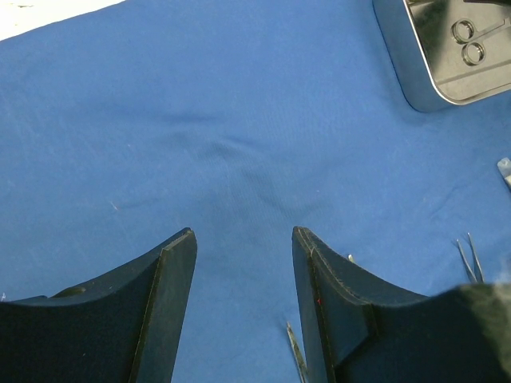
### Am I closer to the scissors near x=465, y=32 or to the thin steel tweezer-like instrument near x=474, y=273? Tell me briefly.
The thin steel tweezer-like instrument is closer.

